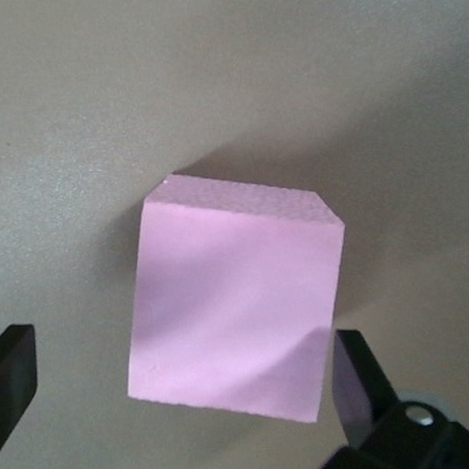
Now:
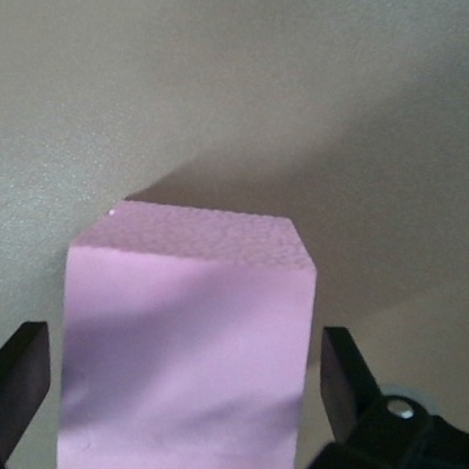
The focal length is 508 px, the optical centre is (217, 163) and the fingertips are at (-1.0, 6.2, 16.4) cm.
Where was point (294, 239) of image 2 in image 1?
[322, 205]
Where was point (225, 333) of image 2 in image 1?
[269, 274]
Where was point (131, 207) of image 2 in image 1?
[180, 179]
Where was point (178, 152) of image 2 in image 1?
[219, 133]
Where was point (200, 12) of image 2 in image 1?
[241, 12]
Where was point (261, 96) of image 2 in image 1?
[293, 86]
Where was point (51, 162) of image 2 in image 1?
[109, 140]
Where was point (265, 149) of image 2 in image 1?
[295, 132]
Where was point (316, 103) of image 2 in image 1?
[340, 93]
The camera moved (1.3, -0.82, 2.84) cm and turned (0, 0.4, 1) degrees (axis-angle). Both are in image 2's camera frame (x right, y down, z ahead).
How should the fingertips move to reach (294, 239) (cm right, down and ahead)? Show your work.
Same point in image 1: (322, 205)
Lens distortion: small
Without the rotation = (322, 205) rotated by (0, -0.4, -1) degrees = (319, 203)
Shift in y = 203 - 239 = -36 px
Pixels from centre = 203 - 163 = 40 px
Depth = (focal length * move down - pixels from centre * move ahead) / shift = (508 * (-0.82) - 40 * 2.84) / (-36) = (-416.56 - 113.6) / (-36) = -530.16 / (-36) = 14.7 cm
Right of the camera = (x - centre x) * depth / focal length = (294 - 217) * 14.7 / 508 = 2.2 cm
Down from the camera = (y - centre y) * depth / focal length = (239 - 163) * 14.7 / 508 = 2.2 cm
Offset = (right, down, depth) - fingertips = (2.2, 2.2, 14.7) - (-1.0, 6.2, 16.4) = (3.2, -4.0, -1.7) cm
If I closed now, would that point be between the fingertips? no
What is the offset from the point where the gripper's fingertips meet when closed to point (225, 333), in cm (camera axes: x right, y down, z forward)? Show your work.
Same point in image 1: (269, 274)
Lens distortion: small
Without the rotation = (269, 274) rotated by (0, -0.4, -1) degrees = (267, 273)
Shift in y = 273 - 333 = -60 px
Pixels from centre = 273 - 163 = 110 px
Depth = (focal length * move down - pixels from centre * move ahead) / shift = (508 * (-0.82) - 110 * 2.84) / (-60) = (-416.56 - 312.4) / (-60) = -728.96 / (-60) = 12.1 cm
Right of the camera = (x - centre x) * depth / focal length = (225 - 217) * 12.1 / 508 = 0.2 cm
Down from the camera = (y - centre y) * depth / focal length = (333 - 163) * 12.1 / 508 = 4.0 cm
Offset = (right, down, depth) - fingertips = (0.2, 4.0, 12.1) - (-1.0, 6.2, 16.4) = (1.2, -2.2, -4.3) cm
If I closed now, would that point be between the fingertips? no
